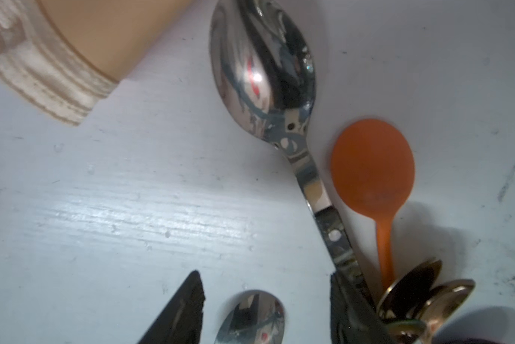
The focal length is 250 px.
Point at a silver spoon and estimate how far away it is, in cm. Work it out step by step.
Position in the image: (249, 337)
Endpoints: (220, 328), (284, 328)
Size in pixels = 284 - 220 = 64 px
True size ≈ 3.7 cm
Depth = focal length × true size / size in pixels = 250 × 3.7 / 64 = 14.5 cm
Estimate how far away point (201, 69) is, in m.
0.111
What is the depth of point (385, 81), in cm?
11.9
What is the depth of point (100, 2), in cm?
7.9
